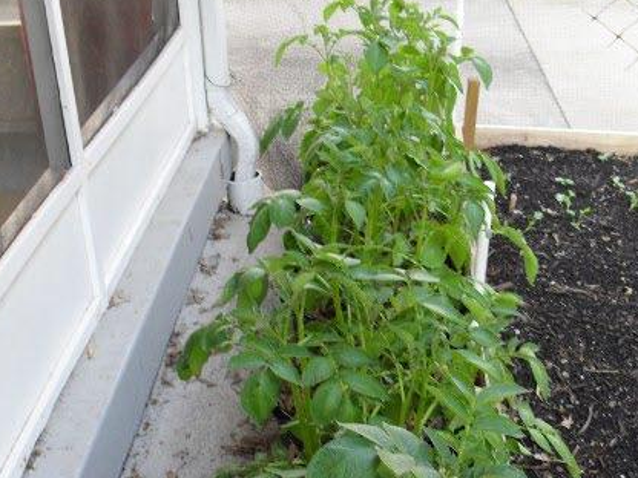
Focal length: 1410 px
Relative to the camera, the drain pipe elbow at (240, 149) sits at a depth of 10.7 feet.
